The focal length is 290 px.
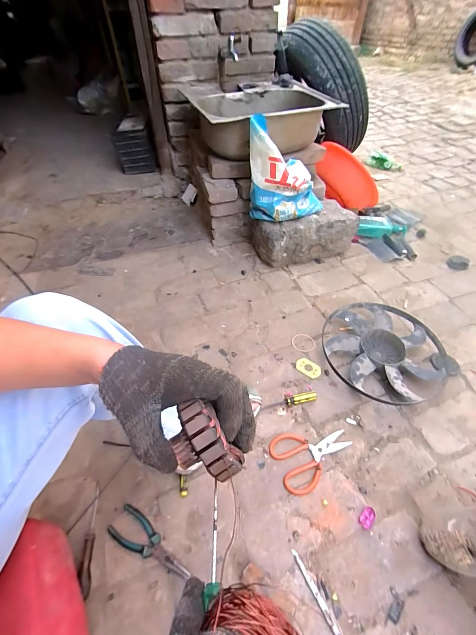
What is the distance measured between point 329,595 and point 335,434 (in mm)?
302

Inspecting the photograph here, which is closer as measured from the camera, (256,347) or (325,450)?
(325,450)

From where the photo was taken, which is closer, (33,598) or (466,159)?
(33,598)

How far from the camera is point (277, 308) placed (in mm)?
1027

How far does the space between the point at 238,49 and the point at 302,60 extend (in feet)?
1.069

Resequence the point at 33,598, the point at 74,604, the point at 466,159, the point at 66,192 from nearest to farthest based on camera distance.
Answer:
1. the point at 33,598
2. the point at 74,604
3. the point at 66,192
4. the point at 466,159

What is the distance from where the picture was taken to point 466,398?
79.9cm

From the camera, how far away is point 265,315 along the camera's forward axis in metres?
1.004

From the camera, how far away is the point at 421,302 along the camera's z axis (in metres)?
1.035

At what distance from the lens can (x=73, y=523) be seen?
1.997ft

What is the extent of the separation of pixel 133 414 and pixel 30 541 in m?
0.400

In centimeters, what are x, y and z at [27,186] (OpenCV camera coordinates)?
(-107.5, -67.1, 148.5)

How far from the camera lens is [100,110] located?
7.252 ft

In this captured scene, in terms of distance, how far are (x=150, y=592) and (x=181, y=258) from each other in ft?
3.373

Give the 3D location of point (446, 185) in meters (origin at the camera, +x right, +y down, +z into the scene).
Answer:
(1.170, -0.741, 1.625)

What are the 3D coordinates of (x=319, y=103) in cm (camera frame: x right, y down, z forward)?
(30.2, -79.4, 107.5)

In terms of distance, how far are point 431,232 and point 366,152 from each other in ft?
3.031

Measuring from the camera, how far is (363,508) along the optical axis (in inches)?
24.81

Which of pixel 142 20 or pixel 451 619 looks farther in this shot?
pixel 142 20

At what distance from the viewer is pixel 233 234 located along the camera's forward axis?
4.150 ft

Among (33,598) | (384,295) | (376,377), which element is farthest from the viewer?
(384,295)

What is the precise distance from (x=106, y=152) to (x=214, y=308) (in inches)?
51.10

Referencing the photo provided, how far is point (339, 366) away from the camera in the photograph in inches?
34.11
